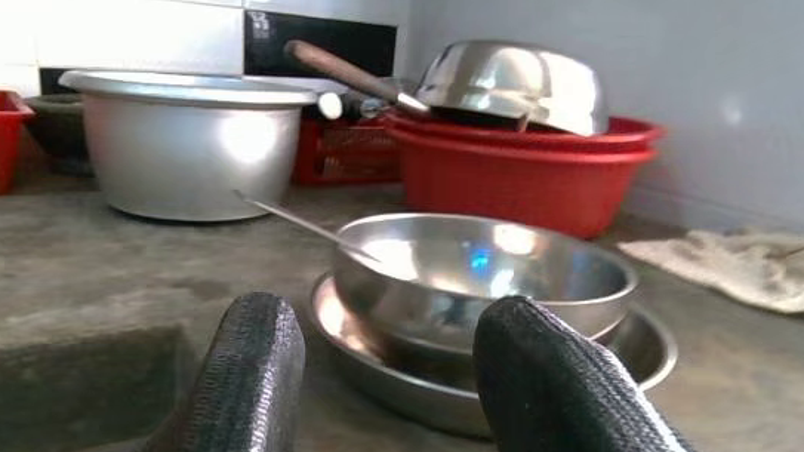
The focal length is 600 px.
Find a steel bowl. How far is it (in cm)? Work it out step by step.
Location: (518, 80)
Edge pixels: (429, 69), (603, 97)
Apparent size = √((603 - 429)² + (97 - 69)²) = 176 px
Physical size ≈ 16.7 cm
Distance from the camera = focal length × physical size / apparent size = 600 × 16.7 / 176 = 56.9 cm
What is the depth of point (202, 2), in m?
0.837
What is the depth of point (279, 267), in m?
0.458
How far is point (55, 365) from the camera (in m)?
0.328
